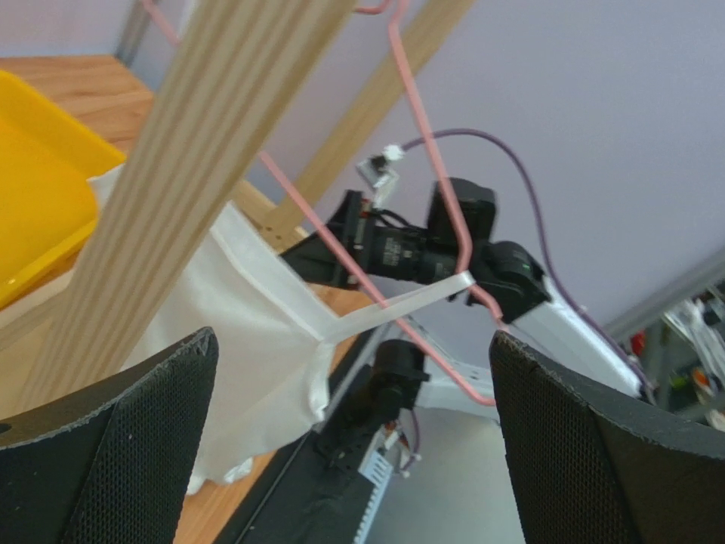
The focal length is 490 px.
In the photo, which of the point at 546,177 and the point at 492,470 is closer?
the point at 546,177

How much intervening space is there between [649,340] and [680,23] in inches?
122.94

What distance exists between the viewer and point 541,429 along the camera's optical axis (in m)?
0.11

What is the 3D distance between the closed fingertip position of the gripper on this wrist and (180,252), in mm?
129

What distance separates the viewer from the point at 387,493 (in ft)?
2.19

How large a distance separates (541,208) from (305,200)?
383 mm

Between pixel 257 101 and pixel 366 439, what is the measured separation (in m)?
0.59

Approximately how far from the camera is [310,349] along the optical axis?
1.131 feet

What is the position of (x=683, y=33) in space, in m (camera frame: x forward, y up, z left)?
(0.642, 0.311, -0.419)

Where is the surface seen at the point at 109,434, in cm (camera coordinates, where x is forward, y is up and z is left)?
(8.2, -2.8, 4.3)

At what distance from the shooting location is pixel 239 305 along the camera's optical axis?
358mm

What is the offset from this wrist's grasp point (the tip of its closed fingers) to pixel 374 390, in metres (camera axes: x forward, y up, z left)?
(0.492, -0.134, -0.018)

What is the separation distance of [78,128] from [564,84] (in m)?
0.70

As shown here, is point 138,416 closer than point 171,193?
Yes

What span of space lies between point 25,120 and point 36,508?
2.564 feet

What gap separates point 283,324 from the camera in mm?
349

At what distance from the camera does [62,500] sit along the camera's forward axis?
6.9 centimetres

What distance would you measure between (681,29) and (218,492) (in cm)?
80.7

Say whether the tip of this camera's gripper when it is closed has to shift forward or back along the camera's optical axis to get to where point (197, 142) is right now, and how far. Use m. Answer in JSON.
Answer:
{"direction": "forward", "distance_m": 0.060}

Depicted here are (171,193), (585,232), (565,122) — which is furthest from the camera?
(585,232)

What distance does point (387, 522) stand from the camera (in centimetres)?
63.7

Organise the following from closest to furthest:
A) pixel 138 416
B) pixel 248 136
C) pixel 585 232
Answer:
pixel 138 416, pixel 248 136, pixel 585 232

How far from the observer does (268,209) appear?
85.4cm

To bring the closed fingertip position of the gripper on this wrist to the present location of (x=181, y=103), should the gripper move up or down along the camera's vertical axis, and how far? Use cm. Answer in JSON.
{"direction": "up", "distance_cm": 9.0}

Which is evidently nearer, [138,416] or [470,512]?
[138,416]

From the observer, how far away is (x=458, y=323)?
0.97m

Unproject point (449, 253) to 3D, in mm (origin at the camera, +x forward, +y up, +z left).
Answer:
(530, 20, -94)
